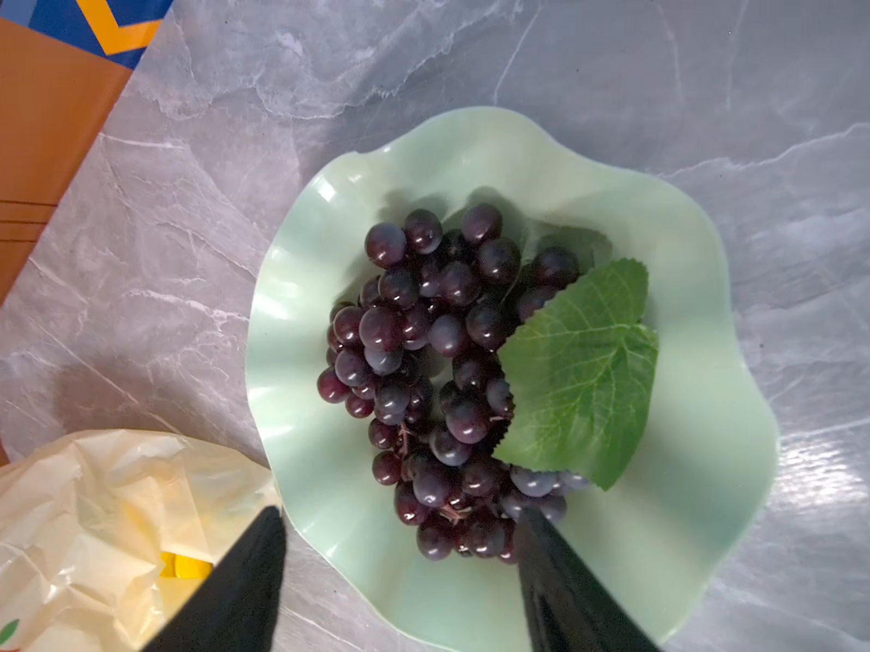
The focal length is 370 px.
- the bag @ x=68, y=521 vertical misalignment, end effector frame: 16.3 cm down.
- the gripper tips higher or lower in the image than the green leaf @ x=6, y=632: Higher.
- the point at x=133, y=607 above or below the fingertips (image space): Below.
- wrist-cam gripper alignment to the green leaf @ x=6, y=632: 27.8 cm to the left, 20.6 cm down.
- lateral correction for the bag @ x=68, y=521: Left.
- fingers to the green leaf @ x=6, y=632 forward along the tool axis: 7.1 cm.
